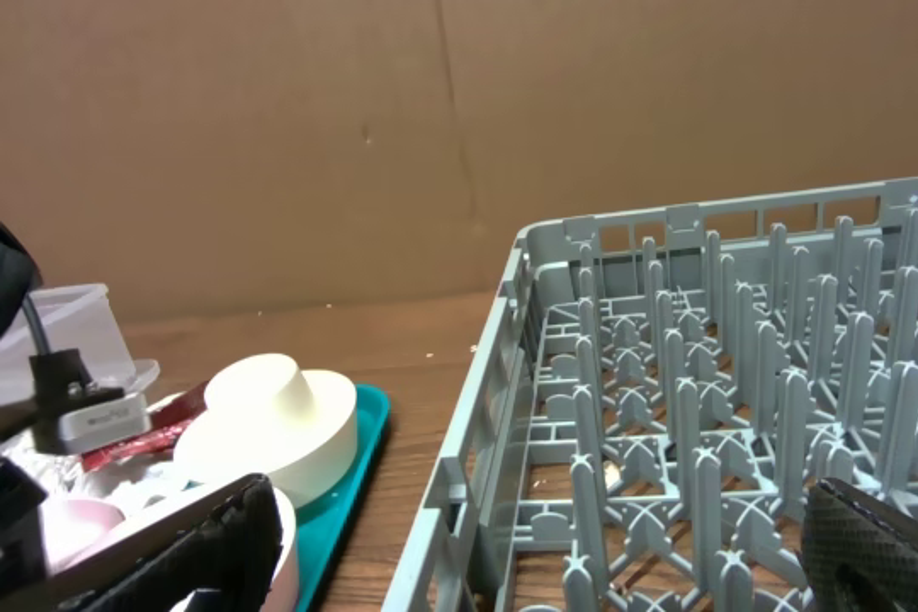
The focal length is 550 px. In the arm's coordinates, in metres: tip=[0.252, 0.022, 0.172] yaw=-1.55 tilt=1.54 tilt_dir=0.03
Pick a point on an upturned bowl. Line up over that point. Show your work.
Upturned bowl: pixel (272, 432)
Where the gripper would land: below the picture
Gap right in the picture ≈ -0.187 m
Gap up in the picture ≈ 0.198 m
Picture right, in the arm's axes = (cos(yaw), sin(yaw)) = (cos(-1.55), sin(-1.55)) = (0.021, -1.000)
Picture up, in the arm's axes = (-sin(yaw), cos(yaw)) = (1.000, 0.021)
Move = gap right × picture right + gap up × picture up = -0.187 × (0.021, -1.000) + 0.198 × (1.000, 0.021) = (0.194, 0.191) m
Goal = tip + move = (0.252, 0.022) + (0.194, 0.191) = (0.446, 0.213) m
Distance to move = √(0.194² + 0.191²) = 0.272 m
Lined up already (within 0.02 m)? 0.272 ≥ 0.02, so no
